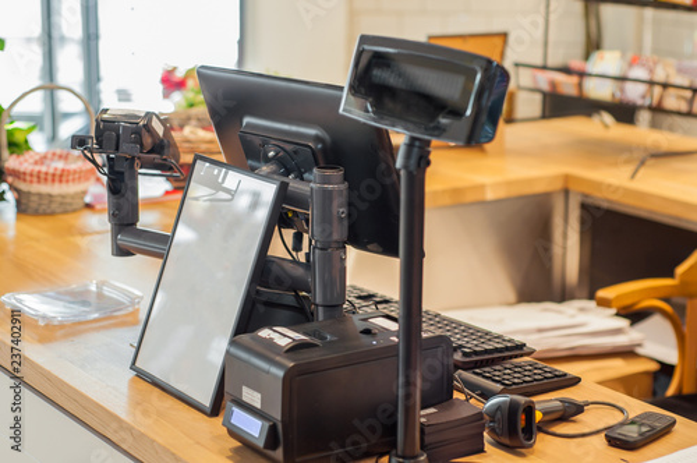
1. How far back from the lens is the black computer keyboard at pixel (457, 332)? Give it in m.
around 2.19 metres
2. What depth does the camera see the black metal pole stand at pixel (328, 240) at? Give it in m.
around 1.92 metres
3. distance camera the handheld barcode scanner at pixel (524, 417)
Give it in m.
around 1.84 metres
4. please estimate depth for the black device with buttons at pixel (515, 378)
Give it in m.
around 2.04 metres
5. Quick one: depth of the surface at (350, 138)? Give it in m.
around 1.94 metres
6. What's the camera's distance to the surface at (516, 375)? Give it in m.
around 2.06 metres
